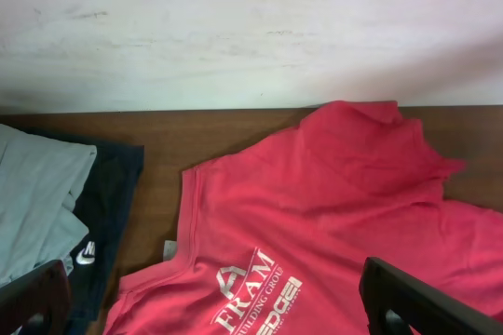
How far must you still advance to be level with the dark garment at [102, 205]? Answer in centimetres. No need to be exact.
Answer: About 22 centimeters.
Along the direction of approach, how far does the grey garment at [2, 177] lie ahead of the tips? Answer in centimetres. No need to be exact.
Answer: About 20 centimeters.
Quick sanity check: is the shirt at [322, 199] closer than 20 centimeters to the end effector tips? (yes/no)
Answer: No.
find the forward offset of the logo at [84, 259] from the fingertips along the gripper's axis
Answer in centimetres. No need to be exact.
Answer: About 17 centimeters.
Left or right of the gripper: the dark garment at [102, 205]?
Answer: Left.
